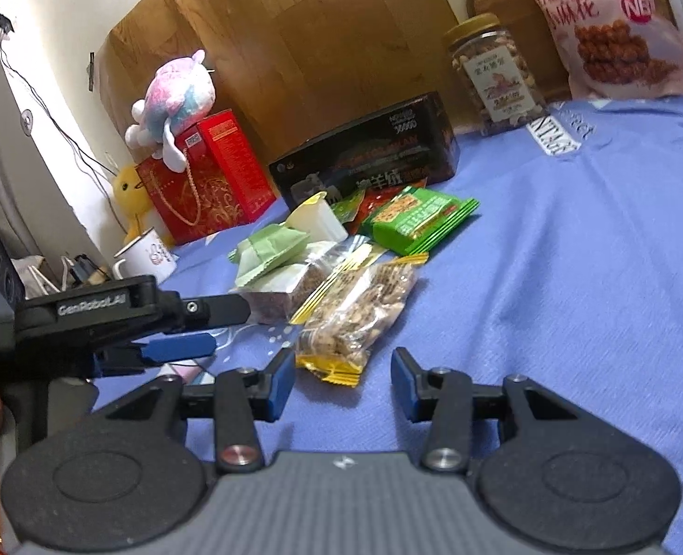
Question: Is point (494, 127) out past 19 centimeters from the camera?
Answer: yes

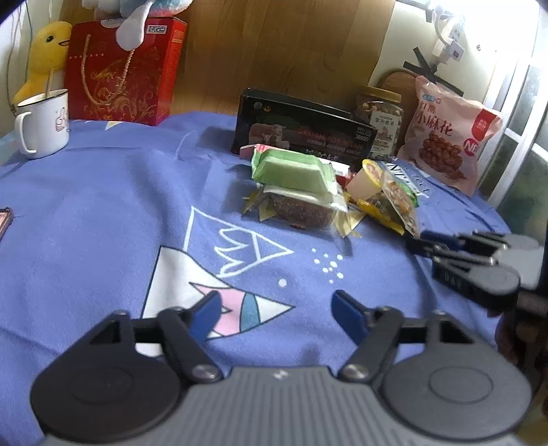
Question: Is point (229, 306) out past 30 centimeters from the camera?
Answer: no

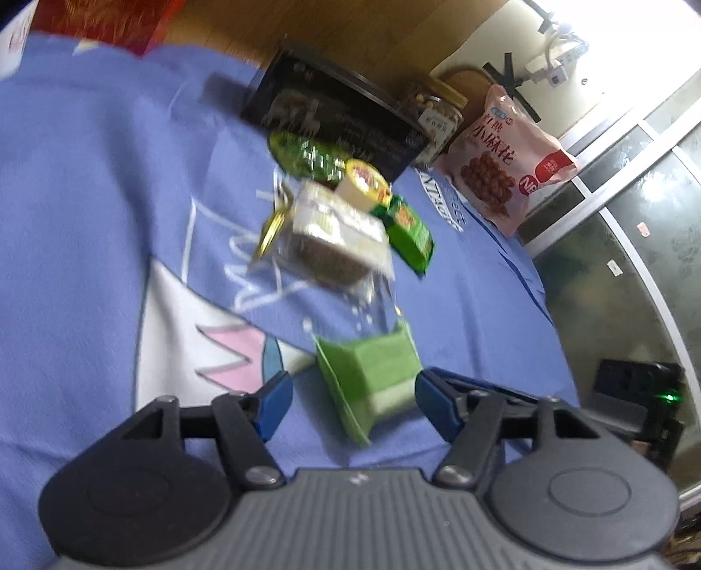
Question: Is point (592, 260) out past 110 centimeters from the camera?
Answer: no

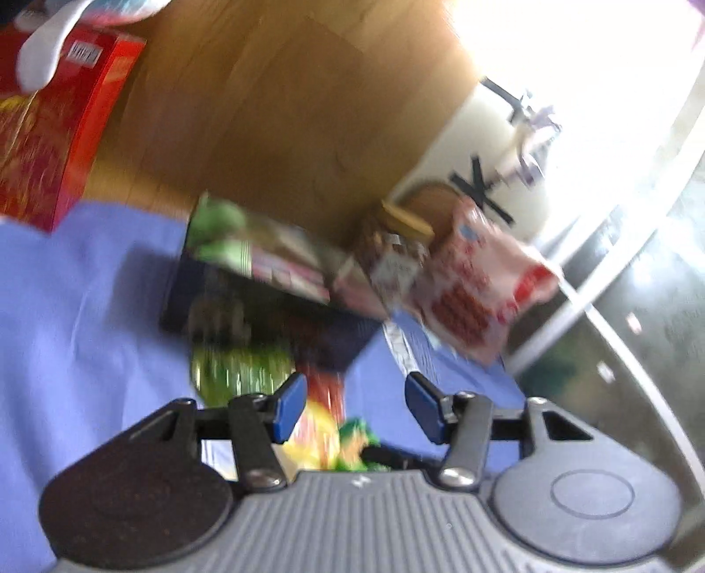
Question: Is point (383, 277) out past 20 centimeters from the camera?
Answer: yes

